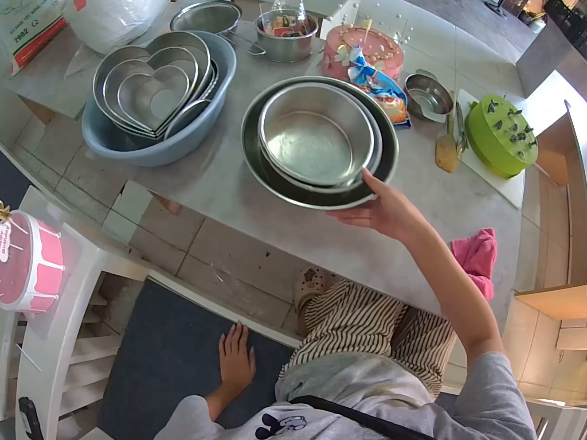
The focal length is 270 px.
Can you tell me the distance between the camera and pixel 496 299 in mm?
441

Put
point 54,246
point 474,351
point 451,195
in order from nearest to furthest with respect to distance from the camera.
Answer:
1. point 474,351
2. point 54,246
3. point 451,195

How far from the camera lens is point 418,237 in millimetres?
334

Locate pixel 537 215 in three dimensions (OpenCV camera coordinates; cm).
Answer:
(145.0, -4.2, 113.8)

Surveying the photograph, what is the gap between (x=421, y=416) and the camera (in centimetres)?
20.1

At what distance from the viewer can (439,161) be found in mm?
513

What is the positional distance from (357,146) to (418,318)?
38.2 cm

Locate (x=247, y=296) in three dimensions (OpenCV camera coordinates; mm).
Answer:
(-145, 240, 828)

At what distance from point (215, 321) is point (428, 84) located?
0.739 m

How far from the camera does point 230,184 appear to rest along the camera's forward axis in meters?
0.469

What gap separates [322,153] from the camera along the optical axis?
1.488ft

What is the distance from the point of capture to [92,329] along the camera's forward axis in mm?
749

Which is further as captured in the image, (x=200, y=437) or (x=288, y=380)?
(x=288, y=380)

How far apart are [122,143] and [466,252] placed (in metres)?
0.700

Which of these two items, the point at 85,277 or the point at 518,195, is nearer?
the point at 85,277

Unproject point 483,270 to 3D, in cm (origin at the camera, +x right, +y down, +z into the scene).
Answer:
(34.4, 9.0, 40.0)

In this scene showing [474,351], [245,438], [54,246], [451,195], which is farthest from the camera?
[451,195]

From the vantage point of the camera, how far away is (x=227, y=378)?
510mm

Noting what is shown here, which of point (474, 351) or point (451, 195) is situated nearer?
point (474, 351)

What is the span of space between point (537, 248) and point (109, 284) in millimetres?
1989

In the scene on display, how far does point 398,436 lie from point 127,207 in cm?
107.8

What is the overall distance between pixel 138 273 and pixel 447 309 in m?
0.623

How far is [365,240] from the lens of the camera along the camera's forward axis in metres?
0.461
